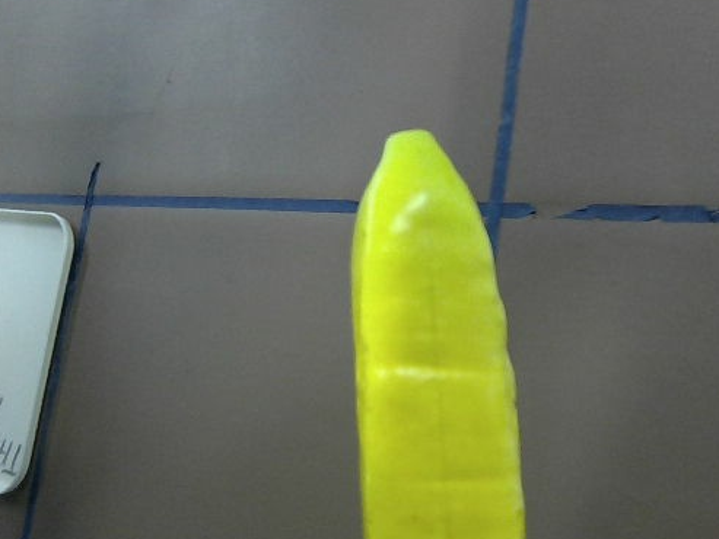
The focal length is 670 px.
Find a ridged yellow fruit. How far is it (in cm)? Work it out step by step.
Location: (436, 389)
Opposite edges: (357, 409), (513, 401)
Size in the image = √((513 - 357)² + (409 - 401)²) = 156 px
True size ≈ 2.9 cm
Depth = focal length × true size / size in the image = 670 × 2.9 / 156 = 12.5 cm
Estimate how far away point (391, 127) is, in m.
0.49
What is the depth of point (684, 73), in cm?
39.5
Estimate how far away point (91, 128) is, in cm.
64.4
